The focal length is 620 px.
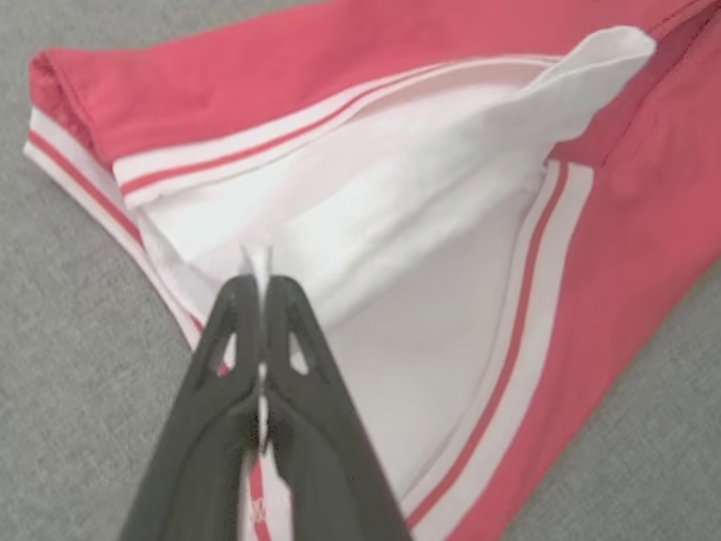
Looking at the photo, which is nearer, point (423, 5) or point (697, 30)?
point (423, 5)

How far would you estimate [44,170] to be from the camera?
0.625ft

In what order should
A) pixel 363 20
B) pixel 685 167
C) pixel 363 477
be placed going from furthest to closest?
pixel 685 167, pixel 363 20, pixel 363 477

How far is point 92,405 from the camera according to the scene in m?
0.168

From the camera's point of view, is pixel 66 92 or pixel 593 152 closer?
pixel 66 92

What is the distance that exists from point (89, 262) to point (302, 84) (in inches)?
3.70

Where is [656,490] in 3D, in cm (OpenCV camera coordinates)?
(9.5, 7.1, 21.8)

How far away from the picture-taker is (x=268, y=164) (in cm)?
19.3

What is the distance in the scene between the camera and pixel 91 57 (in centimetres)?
18.1

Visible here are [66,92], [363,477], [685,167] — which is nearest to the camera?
[363,477]

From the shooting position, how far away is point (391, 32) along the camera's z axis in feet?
0.753

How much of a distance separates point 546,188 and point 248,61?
113 mm

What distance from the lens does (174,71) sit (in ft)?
0.648

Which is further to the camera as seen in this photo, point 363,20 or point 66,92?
point 363,20

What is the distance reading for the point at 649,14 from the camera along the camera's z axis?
27.0cm

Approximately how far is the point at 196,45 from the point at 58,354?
0.113m

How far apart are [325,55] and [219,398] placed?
16.6cm

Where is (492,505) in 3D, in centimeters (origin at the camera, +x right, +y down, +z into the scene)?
(3.7, 6.6, 18.5)

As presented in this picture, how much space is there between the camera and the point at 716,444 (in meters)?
0.233

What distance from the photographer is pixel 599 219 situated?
23.3cm

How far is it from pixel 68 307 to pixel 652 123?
0.748ft

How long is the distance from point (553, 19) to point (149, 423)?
21.6cm

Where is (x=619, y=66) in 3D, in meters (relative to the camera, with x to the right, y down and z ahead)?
(0.070, -0.056, 0.177)
